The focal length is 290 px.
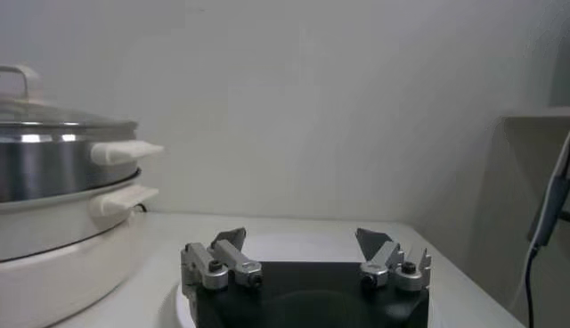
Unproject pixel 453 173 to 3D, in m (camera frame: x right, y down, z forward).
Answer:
(0.393, 0.019, 0.689)

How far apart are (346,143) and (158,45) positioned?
47.8cm

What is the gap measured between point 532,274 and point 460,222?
0.554ft

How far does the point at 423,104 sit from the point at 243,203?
476mm

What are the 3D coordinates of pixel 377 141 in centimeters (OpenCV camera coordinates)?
(20.6, -5.6, 67.6)

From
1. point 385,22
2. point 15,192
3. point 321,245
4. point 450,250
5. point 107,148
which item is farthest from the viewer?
point 450,250

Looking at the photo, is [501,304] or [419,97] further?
[501,304]

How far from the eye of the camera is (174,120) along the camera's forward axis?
671 millimetres

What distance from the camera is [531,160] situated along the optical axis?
0.685 meters

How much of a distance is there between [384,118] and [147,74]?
0.548 metres

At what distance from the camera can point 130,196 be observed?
0.354m

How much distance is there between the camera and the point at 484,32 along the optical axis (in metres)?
0.634

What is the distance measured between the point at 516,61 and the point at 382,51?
0.301 meters

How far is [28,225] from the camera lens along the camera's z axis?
0.922ft

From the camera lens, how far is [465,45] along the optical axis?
0.639 metres

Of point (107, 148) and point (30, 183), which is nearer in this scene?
point (30, 183)

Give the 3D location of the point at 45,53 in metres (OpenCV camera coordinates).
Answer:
(-0.544, -0.250, 0.649)

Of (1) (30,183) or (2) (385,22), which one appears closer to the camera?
(1) (30,183)

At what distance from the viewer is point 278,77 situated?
65.1cm

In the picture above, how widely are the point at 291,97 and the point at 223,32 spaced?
0.204m

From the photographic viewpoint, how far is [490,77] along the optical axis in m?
0.651

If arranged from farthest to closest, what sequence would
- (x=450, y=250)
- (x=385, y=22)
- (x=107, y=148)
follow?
(x=450, y=250) > (x=385, y=22) > (x=107, y=148)

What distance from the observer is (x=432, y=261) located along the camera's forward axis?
0.519 metres
